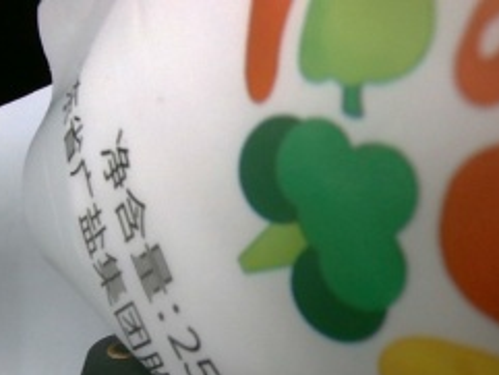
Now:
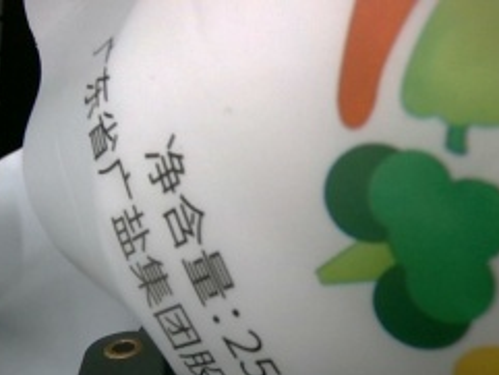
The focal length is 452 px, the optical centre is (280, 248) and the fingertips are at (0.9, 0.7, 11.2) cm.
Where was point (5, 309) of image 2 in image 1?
out of view
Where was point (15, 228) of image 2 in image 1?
out of view
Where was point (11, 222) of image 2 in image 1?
out of view
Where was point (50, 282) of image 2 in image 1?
[1, 252]
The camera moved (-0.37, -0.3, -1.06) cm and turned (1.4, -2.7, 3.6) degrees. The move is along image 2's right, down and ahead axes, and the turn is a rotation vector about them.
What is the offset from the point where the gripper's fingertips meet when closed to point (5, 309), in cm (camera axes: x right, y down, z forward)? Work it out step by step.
Same point in image 1: out of view, so can't triangulate
Estimated depth ≈ 23.1 cm
Right of the camera ≈ -14.2 cm
Down from the camera ≈ 3.2 cm
From the fingertips = (right, down, depth) - fingertips = (-14.2, 3.2, 23.1) - (0.9, 0.7, 11.2) = (-15.1, 2.5, 11.9) cm
Between the fingers? no
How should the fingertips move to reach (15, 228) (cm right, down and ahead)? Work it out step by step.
Same point in image 1: out of view, so can't triangulate
Estimated depth ≈ 28.1 cm
Right of the camera = (x - centre x) * depth / focal length = (15 - 280) * 28.1 / 452 = -16.5 cm
Down from the camera = (y - centre y) * depth / focal length = (228 - 248) * 28.1 / 452 = -1.2 cm
From the fingertips = (right, down, depth) - fingertips = (-16.5, -1.2, 28.1) - (0.9, 0.7, 11.2) = (-17.4, -1.9, 16.9) cm
Between the fingers? no
